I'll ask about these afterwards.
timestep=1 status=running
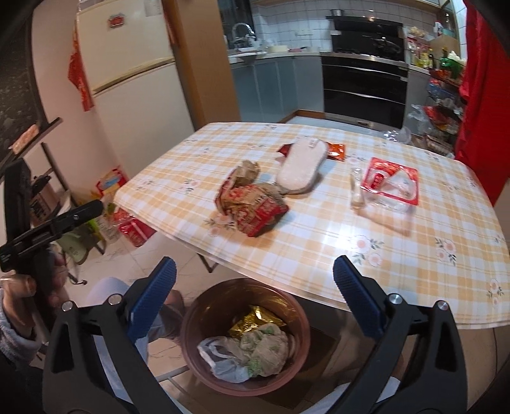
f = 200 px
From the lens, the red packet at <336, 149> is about 517 millimetres away.
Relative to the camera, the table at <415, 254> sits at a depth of 253 millimetres.
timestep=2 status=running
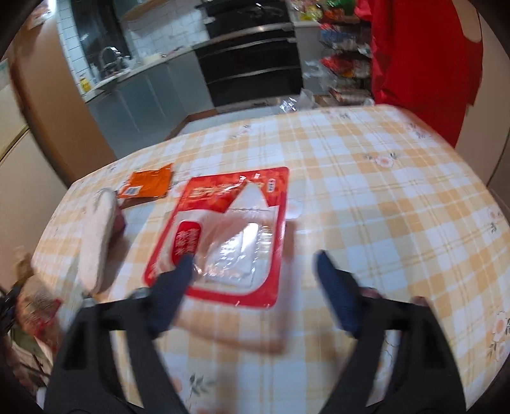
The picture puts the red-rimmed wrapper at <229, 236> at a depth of 164 millimetres.
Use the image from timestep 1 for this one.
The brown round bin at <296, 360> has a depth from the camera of 264 millimetres.
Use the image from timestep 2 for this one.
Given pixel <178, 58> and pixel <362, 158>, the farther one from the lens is pixel <178, 58>.
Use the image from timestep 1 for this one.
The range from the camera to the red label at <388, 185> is 349 millimetres.
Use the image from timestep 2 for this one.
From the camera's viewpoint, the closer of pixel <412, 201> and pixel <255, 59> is pixel <412, 201>.
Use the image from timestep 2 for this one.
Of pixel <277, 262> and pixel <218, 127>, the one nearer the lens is pixel <277, 262>.
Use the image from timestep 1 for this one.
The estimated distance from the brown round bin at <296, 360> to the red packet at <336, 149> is 531 millimetres.
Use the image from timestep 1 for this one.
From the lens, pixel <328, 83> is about 1679 millimetres away.
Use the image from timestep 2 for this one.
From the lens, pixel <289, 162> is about 283 millimetres away.
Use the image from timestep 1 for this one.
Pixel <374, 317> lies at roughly 61 millimetres from the camera.
